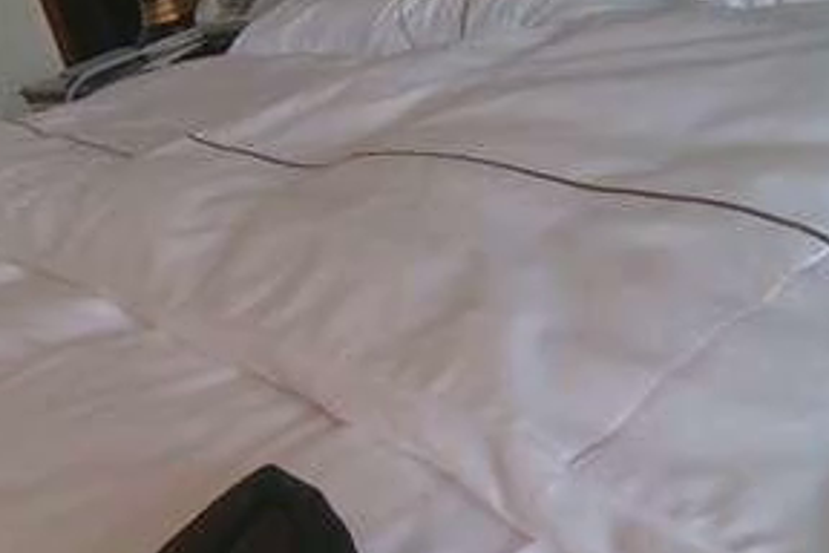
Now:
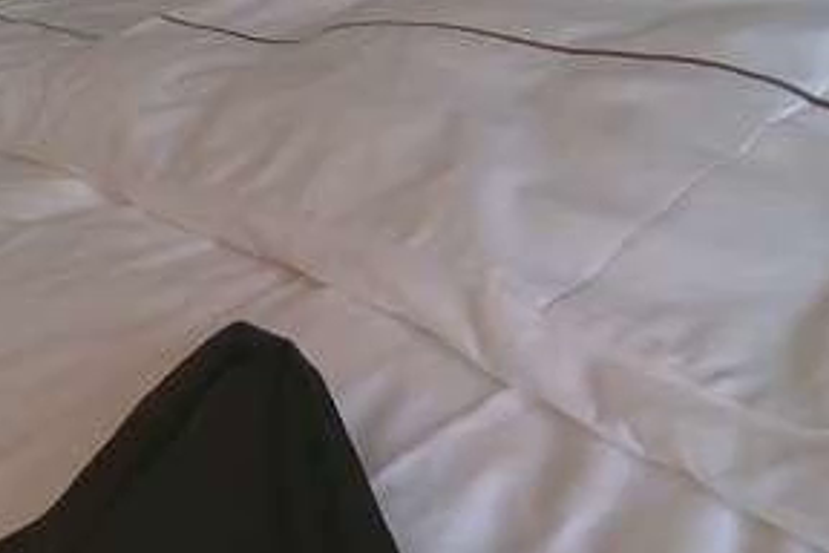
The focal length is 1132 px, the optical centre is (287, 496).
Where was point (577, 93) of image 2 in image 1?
[600, 234]
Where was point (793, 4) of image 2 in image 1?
[816, 146]
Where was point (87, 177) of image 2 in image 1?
[116, 299]
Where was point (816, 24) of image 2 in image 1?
out of view
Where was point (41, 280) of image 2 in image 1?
[67, 407]
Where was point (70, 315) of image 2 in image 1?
[94, 446]
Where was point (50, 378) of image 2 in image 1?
[72, 515]
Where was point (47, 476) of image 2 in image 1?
out of view
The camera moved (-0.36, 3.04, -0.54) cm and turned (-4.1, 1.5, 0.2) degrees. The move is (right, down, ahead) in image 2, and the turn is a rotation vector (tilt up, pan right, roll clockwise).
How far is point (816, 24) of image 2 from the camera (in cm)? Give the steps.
In image 1: out of view, so can't triangulate
Estimated depth ≈ 53.4 cm
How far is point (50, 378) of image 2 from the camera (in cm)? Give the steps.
In image 1: (72, 515)
Lens distortion: small
Without the rotation = (72, 515) rotated by (4.1, -1.5, -0.2) degrees = (41, 435)
Disparity in y = 435 - 378 = 57 px
Pixels from centre = 435 - 496 = -61 px
Depth = (focal length * move down - pixels from centre * move ahead) / disparity = (1132 * 3.04 - (-61) * (-0.54)) / 57 = (3441.28 - 32.94) / 57 = 3408.34 / 57 = 59.8 cm
